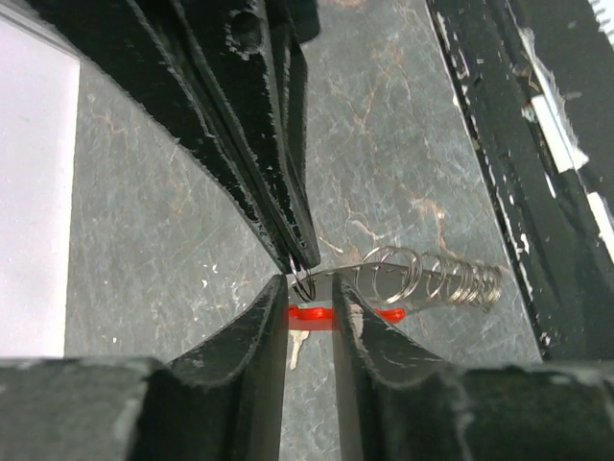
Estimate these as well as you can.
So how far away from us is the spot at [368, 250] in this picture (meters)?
It's roughly 0.402 meters from the lens.
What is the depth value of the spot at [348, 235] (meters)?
0.419 meters or so.
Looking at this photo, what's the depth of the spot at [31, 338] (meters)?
Its depth is about 0.690 meters.
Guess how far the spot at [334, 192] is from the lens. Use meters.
Somewhere near 0.440 meters.
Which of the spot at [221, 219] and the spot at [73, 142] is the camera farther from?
The spot at [73, 142].
